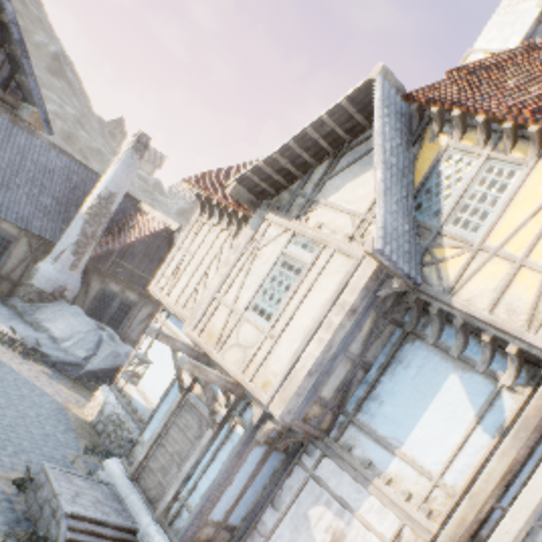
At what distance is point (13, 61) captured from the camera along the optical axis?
11.1 meters

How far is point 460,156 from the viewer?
36.6 ft

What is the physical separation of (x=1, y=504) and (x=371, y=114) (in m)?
9.70

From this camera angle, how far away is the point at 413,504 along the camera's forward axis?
936 centimetres

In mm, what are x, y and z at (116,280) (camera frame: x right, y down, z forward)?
(-6001, 487, 25445)

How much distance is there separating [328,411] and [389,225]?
3.25 metres

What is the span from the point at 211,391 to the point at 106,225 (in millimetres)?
14393

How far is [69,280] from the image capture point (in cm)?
2361

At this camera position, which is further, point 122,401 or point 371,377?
point 122,401

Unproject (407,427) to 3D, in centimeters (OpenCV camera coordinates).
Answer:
(218, 253, 1004)

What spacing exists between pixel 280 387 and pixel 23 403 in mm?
8539

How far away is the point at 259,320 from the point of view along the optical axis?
11.9 metres

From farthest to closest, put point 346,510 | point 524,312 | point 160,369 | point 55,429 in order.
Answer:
point 160,369
point 55,429
point 346,510
point 524,312

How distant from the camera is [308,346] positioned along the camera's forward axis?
420 inches

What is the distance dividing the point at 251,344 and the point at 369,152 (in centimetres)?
417

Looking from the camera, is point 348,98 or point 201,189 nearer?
point 348,98

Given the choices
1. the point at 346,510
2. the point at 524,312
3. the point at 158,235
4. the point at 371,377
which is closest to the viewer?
the point at 524,312

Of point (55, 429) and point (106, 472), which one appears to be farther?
point (55, 429)

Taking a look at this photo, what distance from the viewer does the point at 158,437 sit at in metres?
12.6

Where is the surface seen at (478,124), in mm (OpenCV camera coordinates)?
(3352, -2294, 10816)

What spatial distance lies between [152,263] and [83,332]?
15.9 feet

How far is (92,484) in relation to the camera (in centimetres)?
1199

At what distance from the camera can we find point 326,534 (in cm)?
1006
